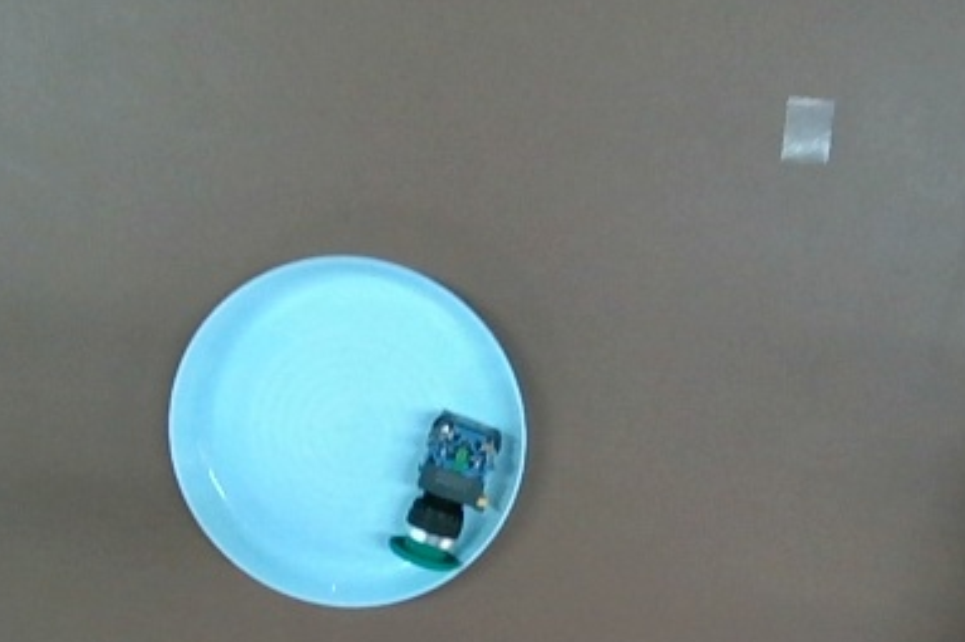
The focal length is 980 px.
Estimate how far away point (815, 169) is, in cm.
48.5
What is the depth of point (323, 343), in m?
0.503
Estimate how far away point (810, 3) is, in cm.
46.7
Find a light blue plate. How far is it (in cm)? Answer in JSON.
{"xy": [318, 376], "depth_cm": 50.7}
